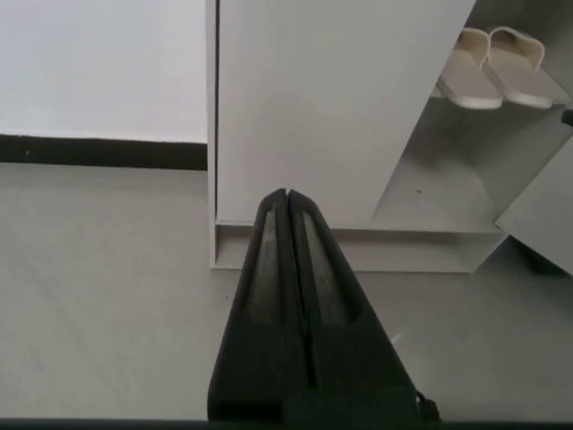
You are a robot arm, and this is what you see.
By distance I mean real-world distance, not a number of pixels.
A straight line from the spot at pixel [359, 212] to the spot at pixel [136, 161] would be 36 centimeters long.
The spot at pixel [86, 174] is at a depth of 59 centimeters.
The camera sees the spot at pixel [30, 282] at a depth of 48 centimeters.
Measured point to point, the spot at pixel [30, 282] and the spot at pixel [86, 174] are 19 centimeters apart.
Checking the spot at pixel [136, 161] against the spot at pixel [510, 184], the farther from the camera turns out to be the spot at pixel [136, 161].
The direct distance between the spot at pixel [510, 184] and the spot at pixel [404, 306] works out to 21 centimeters.
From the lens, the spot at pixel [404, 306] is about 56 centimeters away.
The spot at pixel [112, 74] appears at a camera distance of 50 centimeters.
